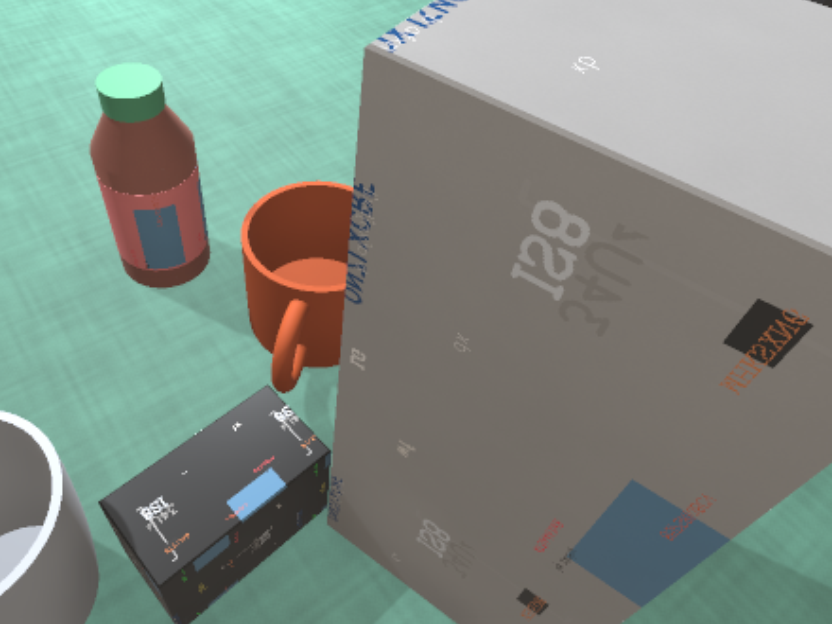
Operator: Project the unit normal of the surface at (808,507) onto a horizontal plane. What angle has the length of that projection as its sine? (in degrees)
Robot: 0
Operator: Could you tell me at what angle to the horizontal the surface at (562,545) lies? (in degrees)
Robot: 90
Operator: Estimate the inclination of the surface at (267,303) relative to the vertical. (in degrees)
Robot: 1
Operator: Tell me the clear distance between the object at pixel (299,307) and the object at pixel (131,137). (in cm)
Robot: 3
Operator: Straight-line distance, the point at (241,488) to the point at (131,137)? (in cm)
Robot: 17
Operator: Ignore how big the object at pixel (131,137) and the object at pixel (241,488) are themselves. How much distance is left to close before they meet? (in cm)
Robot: 12
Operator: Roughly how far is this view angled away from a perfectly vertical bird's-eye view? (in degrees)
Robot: 39
